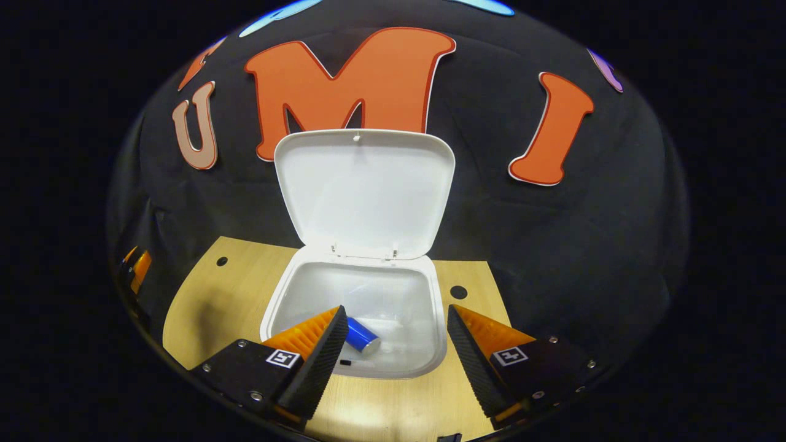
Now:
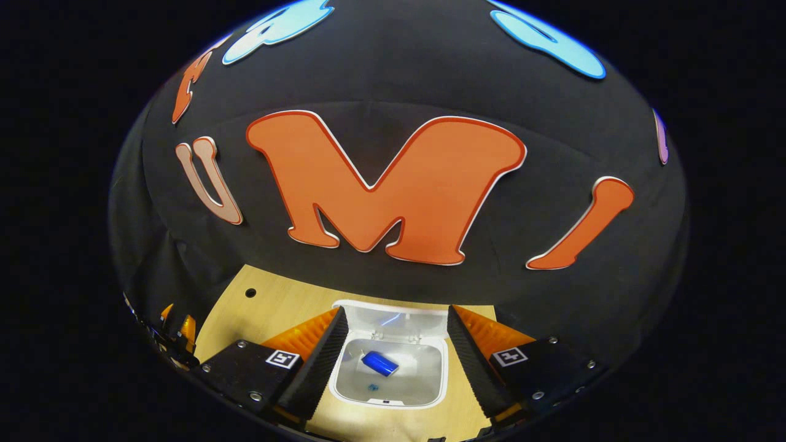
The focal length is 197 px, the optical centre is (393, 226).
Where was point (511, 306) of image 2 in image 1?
[507, 259]
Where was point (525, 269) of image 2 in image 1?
[510, 180]
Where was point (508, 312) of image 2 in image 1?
[505, 268]
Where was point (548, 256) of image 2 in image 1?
[529, 159]
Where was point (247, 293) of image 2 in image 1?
[218, 262]
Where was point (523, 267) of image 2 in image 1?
[507, 176]
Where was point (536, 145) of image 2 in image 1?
[466, 40]
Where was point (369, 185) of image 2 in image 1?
[332, 75]
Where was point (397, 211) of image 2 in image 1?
[357, 94]
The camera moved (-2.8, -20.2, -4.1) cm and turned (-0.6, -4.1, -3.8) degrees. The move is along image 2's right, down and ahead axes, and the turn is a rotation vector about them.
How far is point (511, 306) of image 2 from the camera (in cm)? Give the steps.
Same point in image 1: (507, 259)
Lens distortion: too large to triangulate
Depth by eye ≈ 58.1 cm
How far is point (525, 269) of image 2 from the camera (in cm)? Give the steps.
Same point in image 1: (510, 180)
Lens distortion: too large to triangulate
Depth by eye ≈ 36.0 cm
